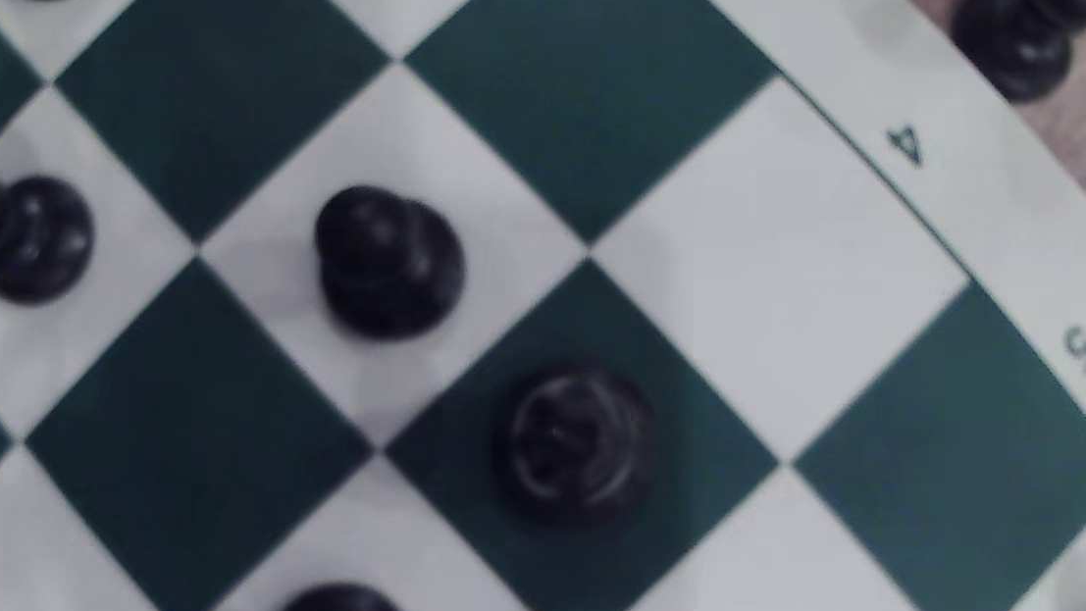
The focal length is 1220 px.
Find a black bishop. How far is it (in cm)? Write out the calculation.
Position in the image: (574, 444)
Endpoints: (495, 447), (652, 447)
Span in the image = 652 - 495 = 157 px
True span ~ 1.8 cm
Distance = focal length * true span / span in the image = 1220 * 1.8 / 157 = 14.0 cm
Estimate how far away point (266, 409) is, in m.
0.158
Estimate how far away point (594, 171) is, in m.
0.155
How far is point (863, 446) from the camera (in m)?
0.152
